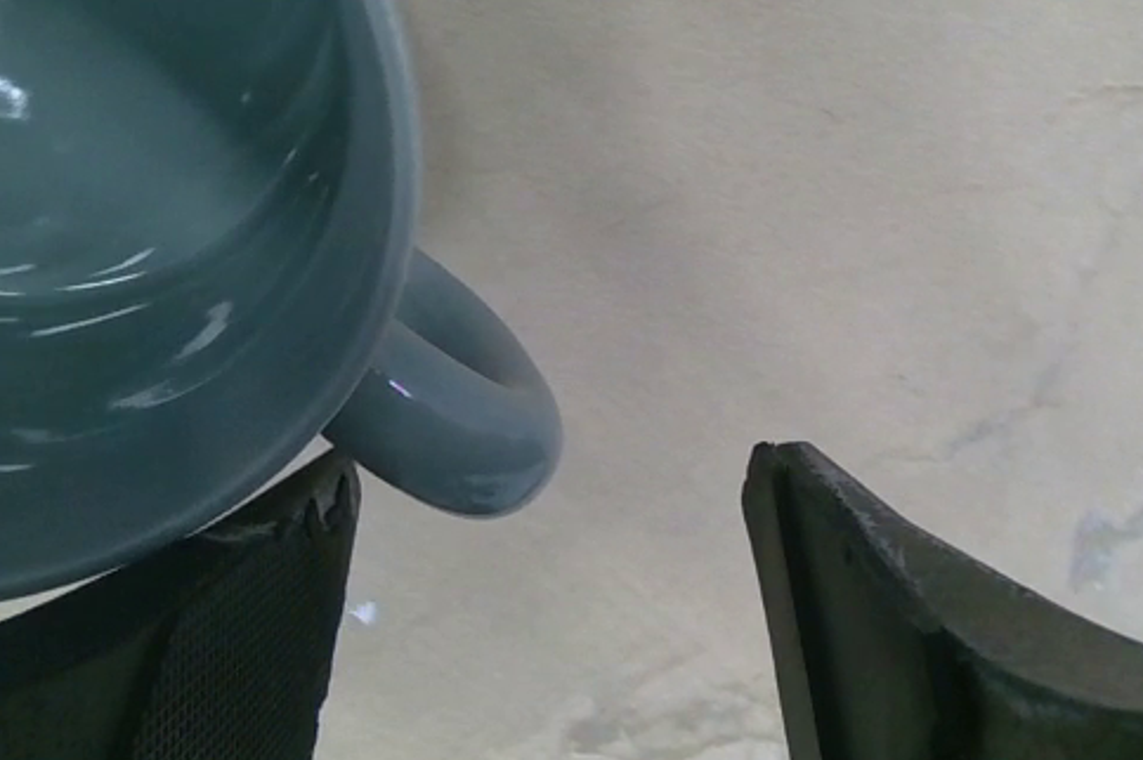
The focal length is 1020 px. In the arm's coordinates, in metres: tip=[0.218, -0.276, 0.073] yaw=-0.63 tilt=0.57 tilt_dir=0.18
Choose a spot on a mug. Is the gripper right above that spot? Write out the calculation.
Mug: at (24, 274)
Where the gripper would land: (457, 298)
Offset right in the picture ≈ -0.068 m
Offset up in the picture ≈ 0.030 m
Picture right, in the arm's axes = (cos(yaw), sin(yaw)) = (cos(-0.63), sin(-0.63)) = (0.808, -0.589)
Picture up, in the arm's axes = (-sin(yaw), cos(yaw)) = (0.589, 0.808)
Move = offset right × picture right + offset up × picture up = -0.068 × (0.808, -0.589) + 0.030 × (0.589, 0.808) = (-0.037, 0.064) m
Target = tip + move = (0.218, -0.276) + (-0.037, 0.064) = (0.181, -0.212) m
Length of the move = √((-0.037)² + 0.064²) = 0.074 m
Lined up (within 0.02 m)? 0.074 ≥ 0.02, so no
